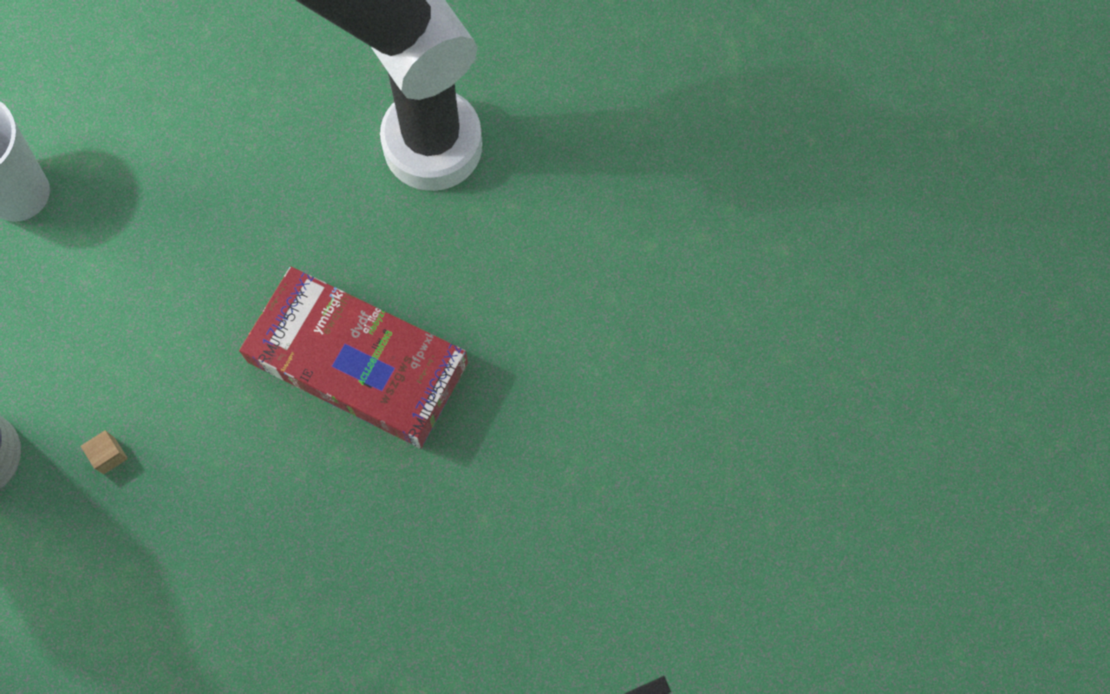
Report the point-to-point distance between the cube at (104, 452) and the box at (355, 356).
=> 21.9 cm
Give the 3D distance separating point (1, 457) and point (1104, 233).
=> 97.4 cm
Depth estimate for the cube at (104, 452), please.
=> 102.1 cm
